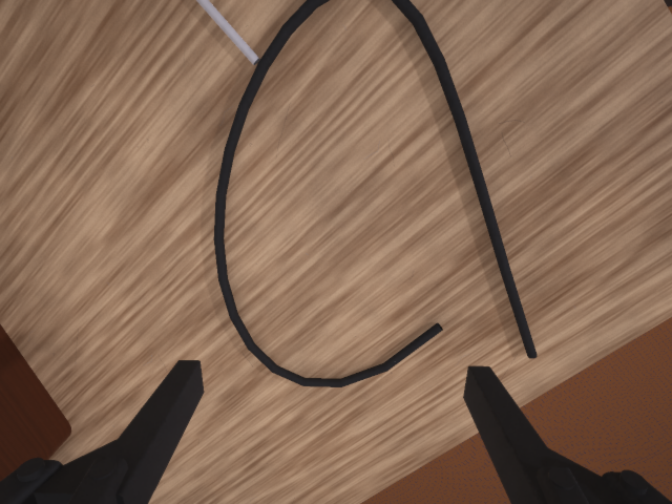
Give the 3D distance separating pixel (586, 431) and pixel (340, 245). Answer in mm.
1271 mm
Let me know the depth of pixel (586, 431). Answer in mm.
1106 mm
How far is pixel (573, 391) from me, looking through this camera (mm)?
1060 mm
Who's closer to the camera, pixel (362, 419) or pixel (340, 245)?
Pixel (340, 245)
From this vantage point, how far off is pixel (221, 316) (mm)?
243 mm
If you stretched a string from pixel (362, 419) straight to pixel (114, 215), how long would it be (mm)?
211 mm
